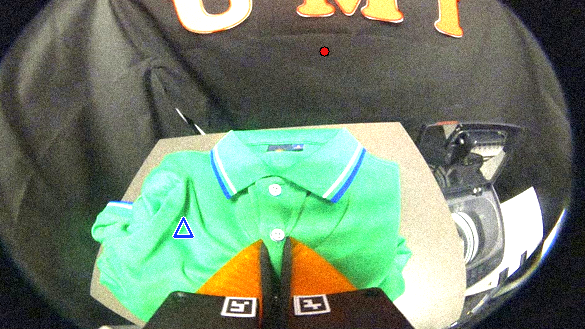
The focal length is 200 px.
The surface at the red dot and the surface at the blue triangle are 69.5 cm apart.
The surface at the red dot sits 57.9 cm from the camera.
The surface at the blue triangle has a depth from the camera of 16.4 cm.
